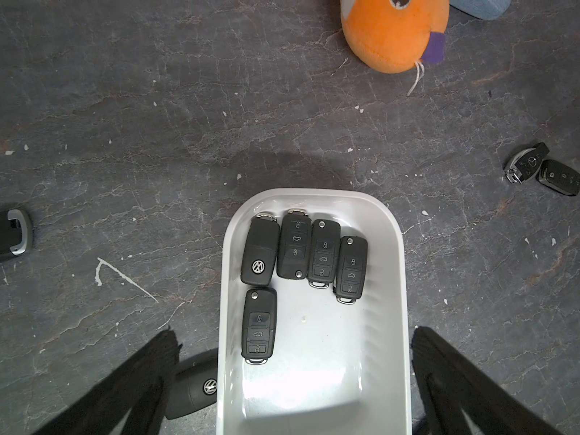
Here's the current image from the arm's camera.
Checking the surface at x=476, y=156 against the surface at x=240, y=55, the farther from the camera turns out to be the surface at x=476, y=156.
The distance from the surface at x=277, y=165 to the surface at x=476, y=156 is twenty-seven centimetres.
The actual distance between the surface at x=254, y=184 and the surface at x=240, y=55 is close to fourteen centimetres.
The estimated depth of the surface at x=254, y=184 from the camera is twenty-seven centimetres.
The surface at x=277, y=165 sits twenty-eight centimetres from the camera.
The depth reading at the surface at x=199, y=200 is twenty-six centimetres.
